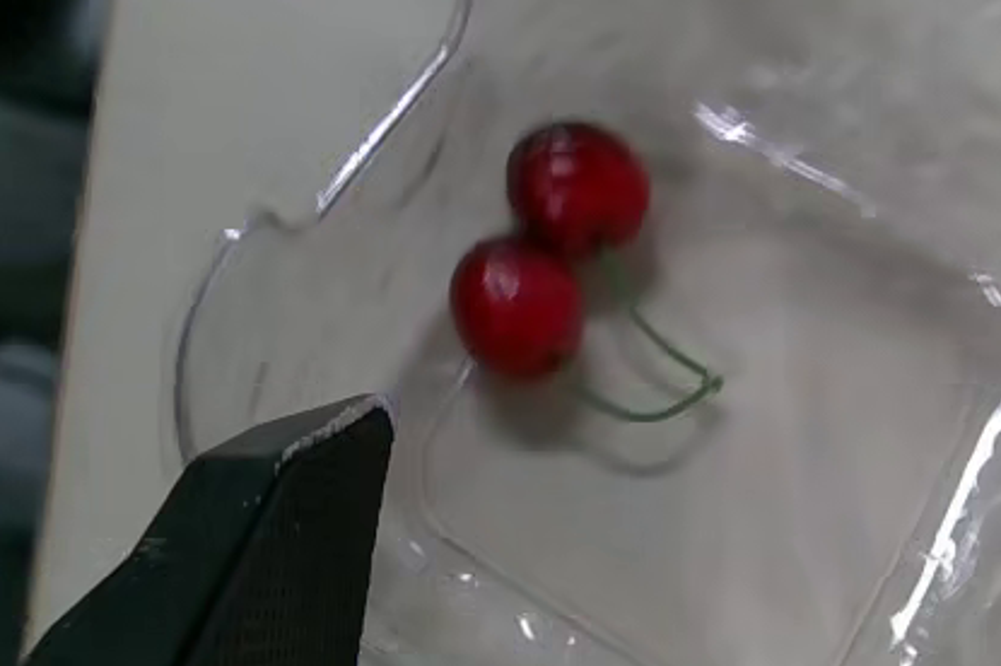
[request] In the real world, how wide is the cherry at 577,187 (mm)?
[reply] 30 mm.
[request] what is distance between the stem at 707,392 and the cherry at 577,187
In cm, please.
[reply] 5.4 cm.
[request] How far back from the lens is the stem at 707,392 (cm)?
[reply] 21.5 cm.
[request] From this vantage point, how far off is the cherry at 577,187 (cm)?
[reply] 20.3 cm.
